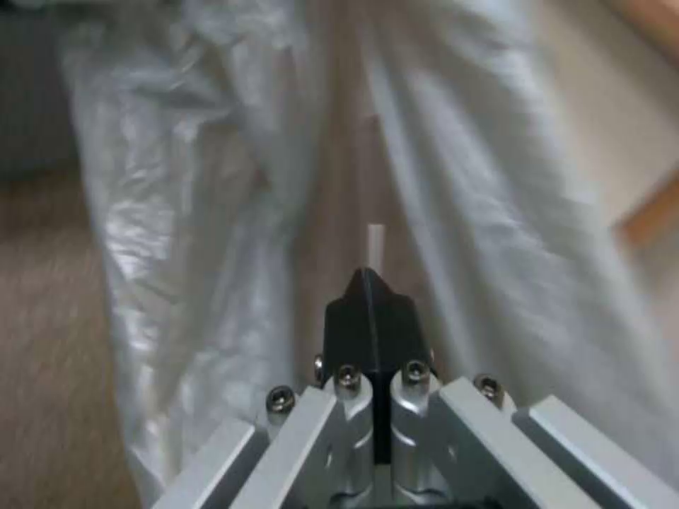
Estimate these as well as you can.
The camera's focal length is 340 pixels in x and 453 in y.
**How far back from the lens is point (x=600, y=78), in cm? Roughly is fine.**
22 cm.

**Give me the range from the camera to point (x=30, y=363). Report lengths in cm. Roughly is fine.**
36 cm.

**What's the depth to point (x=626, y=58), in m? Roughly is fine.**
0.21 m.

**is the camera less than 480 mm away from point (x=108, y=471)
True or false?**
True.

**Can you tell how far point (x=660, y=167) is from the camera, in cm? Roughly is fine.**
21 cm.

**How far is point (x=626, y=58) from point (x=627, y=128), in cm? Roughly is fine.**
3 cm.

